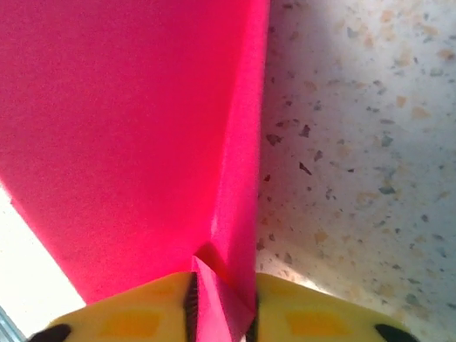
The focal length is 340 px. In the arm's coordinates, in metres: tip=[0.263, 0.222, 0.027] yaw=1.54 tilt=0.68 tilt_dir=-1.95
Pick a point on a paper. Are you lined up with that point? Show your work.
Paper: at (98, 73)
Where the gripper would land if lowered vertically: (224, 286)
Offset right in the image ≈ -0.028 m
Offset up in the image ≈ 0.057 m
Image right, in the arm's axes = (cos(yaw), sin(yaw)) = (cos(1.54), sin(1.54)) = (0.031, 1.000)
Image up, in the arm's axes = (-sin(yaw), cos(yaw)) = (-1.000, 0.031)
Move = offset right × image right + offset up × image up = -0.028 × (0.031, 1.000) + 0.057 × (-1.000, 0.031) = (-0.058, -0.026) m
Target = tip + move = (0.263, 0.222) + (-0.058, -0.026) = (0.205, 0.196) m
Length of the move = √((-0.058)² + (-0.026)²) = 0.064 m
Lined up (within 0.02 m)? 0.064 ≥ 0.02, so no
